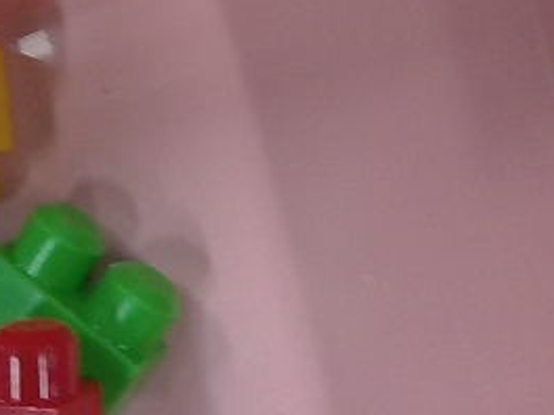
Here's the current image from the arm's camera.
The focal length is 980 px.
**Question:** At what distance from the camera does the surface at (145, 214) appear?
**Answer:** Depth: 329 millimeters.

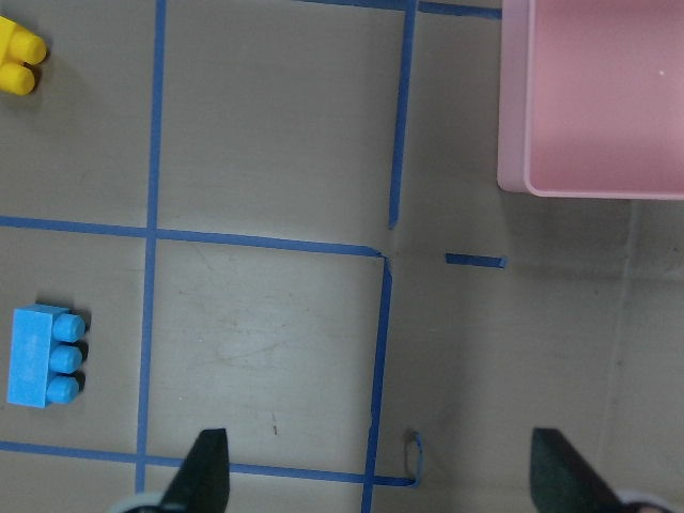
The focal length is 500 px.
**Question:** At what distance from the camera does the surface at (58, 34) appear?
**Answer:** Depth: 481 millimeters.

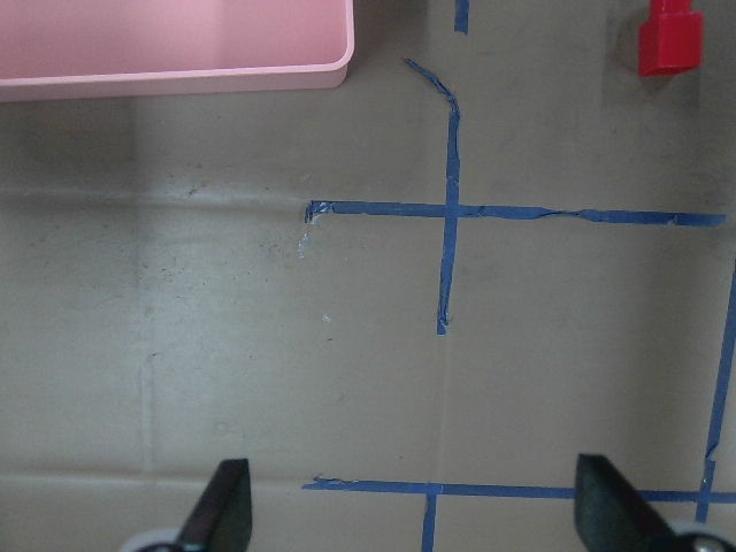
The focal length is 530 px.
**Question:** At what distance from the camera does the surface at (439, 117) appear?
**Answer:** Depth: 418 millimeters.

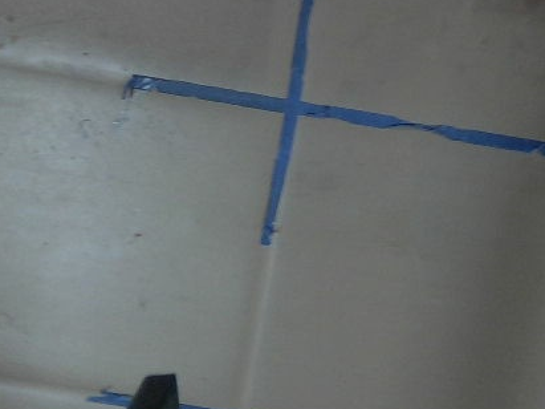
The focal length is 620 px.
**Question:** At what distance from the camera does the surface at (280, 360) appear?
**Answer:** Depth: 475 millimeters.

